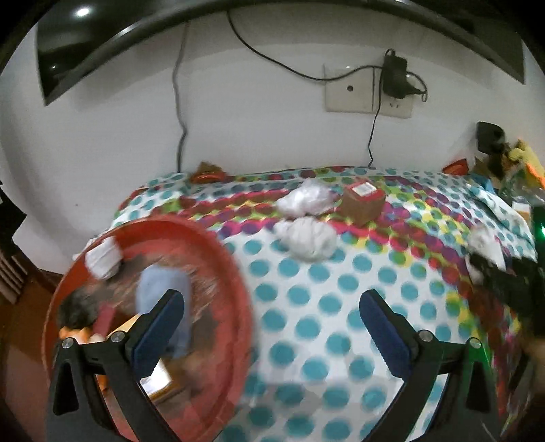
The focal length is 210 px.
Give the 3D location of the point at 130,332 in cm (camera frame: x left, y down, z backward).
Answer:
(5.7, 4.1, -6.4)

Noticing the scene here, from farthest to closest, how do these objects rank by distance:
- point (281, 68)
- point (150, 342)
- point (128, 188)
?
point (128, 188), point (281, 68), point (150, 342)

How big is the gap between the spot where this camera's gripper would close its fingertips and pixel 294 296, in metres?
0.09

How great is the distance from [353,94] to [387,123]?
0.301 ft

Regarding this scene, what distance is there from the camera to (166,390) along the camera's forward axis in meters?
0.13

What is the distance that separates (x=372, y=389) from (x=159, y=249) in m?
0.32

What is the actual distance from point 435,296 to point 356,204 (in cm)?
15.7

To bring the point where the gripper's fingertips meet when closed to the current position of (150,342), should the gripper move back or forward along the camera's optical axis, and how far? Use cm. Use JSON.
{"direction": "back", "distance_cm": 6.5}

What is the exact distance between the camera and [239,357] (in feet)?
0.46

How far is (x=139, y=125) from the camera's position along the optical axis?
318mm

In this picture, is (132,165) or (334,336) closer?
(334,336)

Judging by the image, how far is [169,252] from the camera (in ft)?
0.89

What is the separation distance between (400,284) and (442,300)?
6.4 cm

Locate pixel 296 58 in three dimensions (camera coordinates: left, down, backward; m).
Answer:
(-0.039, -0.271, -0.245)

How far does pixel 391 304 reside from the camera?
19.0 cm

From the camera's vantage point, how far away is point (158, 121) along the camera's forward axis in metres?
0.32

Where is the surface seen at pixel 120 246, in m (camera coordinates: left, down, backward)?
(0.246, 0.025, -0.277)

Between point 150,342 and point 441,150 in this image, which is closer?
point 150,342

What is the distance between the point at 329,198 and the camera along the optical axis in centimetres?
27.9

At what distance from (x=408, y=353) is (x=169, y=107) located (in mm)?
435

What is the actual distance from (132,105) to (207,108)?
0.533 feet

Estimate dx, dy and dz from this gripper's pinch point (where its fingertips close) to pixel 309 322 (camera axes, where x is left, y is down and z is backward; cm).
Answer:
(-3.7, 5.6, -6.1)

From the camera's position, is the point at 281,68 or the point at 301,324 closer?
the point at 301,324

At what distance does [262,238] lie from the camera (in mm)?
275

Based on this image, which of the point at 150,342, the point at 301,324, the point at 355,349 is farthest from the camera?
the point at 301,324

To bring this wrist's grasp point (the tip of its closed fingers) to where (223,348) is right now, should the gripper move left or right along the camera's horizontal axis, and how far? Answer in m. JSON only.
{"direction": "left", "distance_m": 0.046}

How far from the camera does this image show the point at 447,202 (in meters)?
0.29
